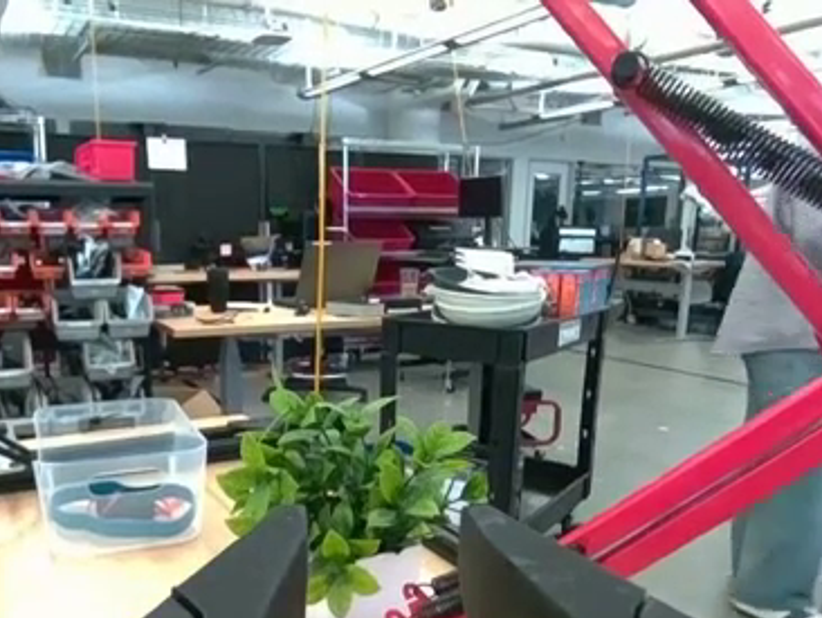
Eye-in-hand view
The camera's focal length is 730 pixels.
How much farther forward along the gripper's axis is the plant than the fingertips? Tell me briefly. About 26.2 cm along the axis.
